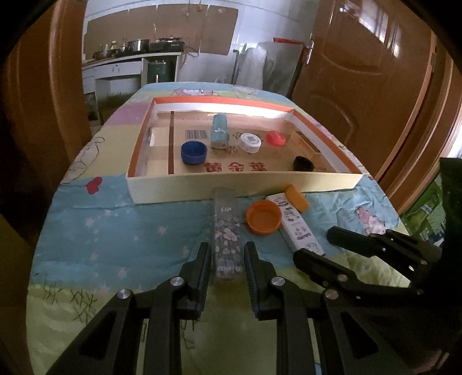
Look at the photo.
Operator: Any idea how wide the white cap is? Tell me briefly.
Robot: 1.2 inches
